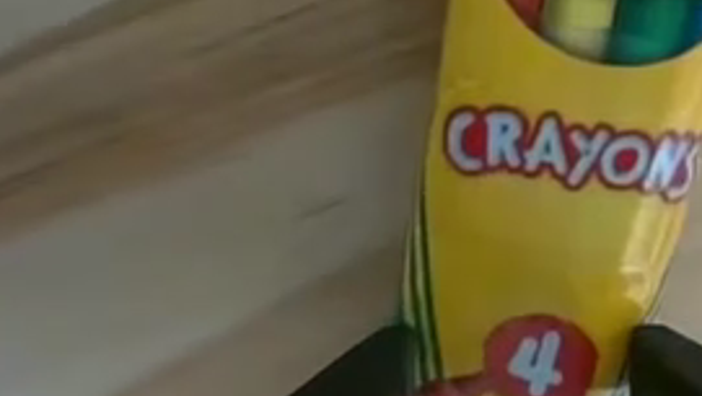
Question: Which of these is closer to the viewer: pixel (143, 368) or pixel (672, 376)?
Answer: pixel (672, 376)

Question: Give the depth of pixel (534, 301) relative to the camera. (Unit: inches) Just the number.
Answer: 3.8

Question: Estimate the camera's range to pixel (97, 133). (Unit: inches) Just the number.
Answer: 4.1

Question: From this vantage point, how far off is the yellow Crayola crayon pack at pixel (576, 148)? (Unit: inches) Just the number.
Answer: 3.6

